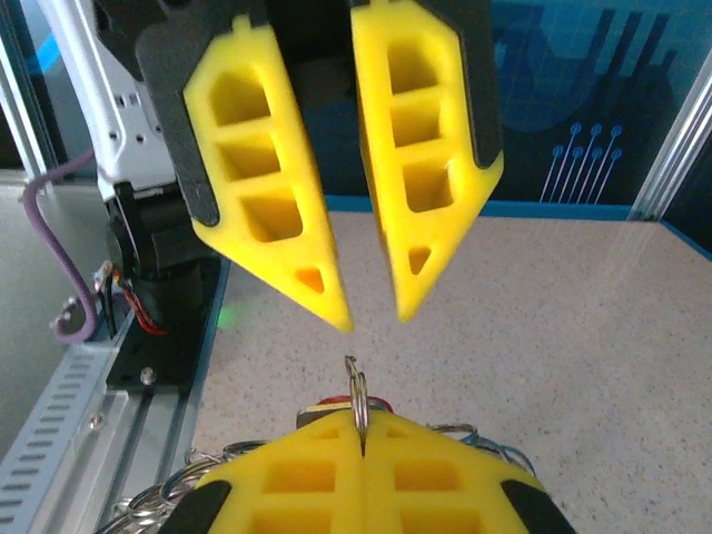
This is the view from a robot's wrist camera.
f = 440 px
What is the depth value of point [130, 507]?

Close to 11.4 inches.

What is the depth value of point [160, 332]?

Close to 16.3 inches.

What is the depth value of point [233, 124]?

Close to 3.3 inches.

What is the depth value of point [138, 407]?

Close to 14.2 inches.

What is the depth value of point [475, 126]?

Close to 3.4 inches.

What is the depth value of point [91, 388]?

Close to 14.6 inches.

